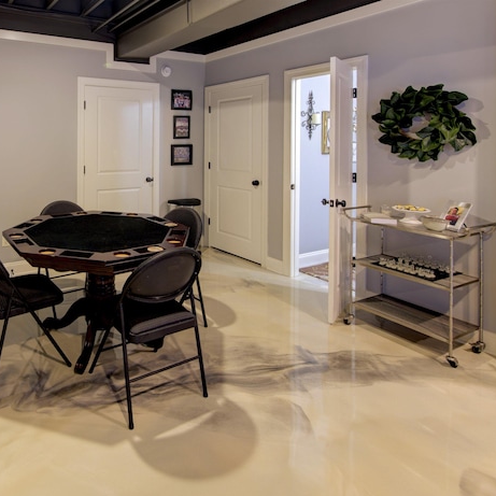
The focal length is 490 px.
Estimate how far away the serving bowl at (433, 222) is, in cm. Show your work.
Opposite edges: (421, 221), (447, 225)
True size: about 17.4 cm
Apparent size = sqrt((447 - 421)^2 + (225 - 221)^2) = 26 px
Distance = focal length * true size / apparent size = 490 * 17.4 / 26 = 327.9 cm
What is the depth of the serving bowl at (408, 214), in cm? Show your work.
Opposite edges: (391, 208), (430, 211)
True size: about 28.3 cm
Apparent size = sqrt((430 - 391)^2 + (211 - 208)^2) = 39 px
Distance = focal length * true size / apparent size = 490 * 28.3 / 39 = 355.6 cm
